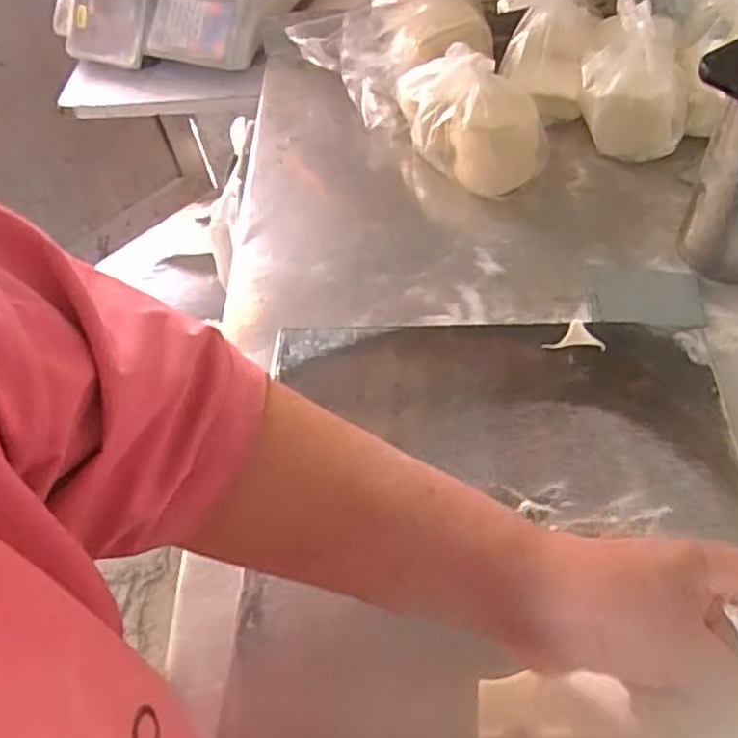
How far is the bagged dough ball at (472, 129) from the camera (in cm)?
75.3
